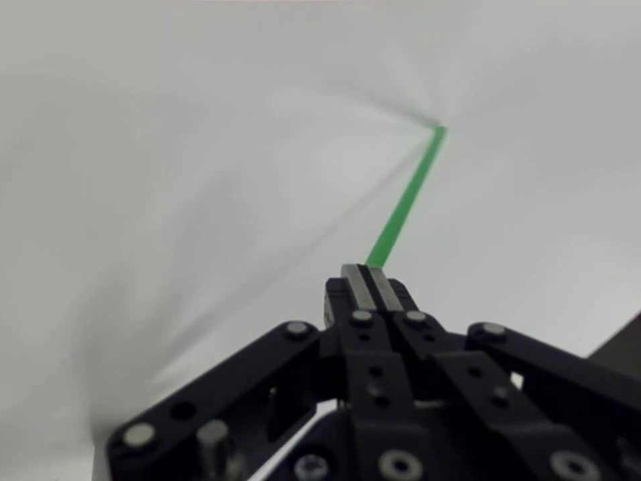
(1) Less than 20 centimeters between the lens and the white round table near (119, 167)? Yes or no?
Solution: No
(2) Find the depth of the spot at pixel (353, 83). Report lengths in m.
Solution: Around 0.311 meters
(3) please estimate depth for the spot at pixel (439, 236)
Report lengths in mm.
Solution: Around 458 millimeters
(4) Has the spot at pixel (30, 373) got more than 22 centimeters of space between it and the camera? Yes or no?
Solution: Yes
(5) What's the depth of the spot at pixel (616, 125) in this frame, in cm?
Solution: Around 45.3 centimeters
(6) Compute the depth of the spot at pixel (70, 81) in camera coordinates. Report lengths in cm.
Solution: Around 23.7 centimeters
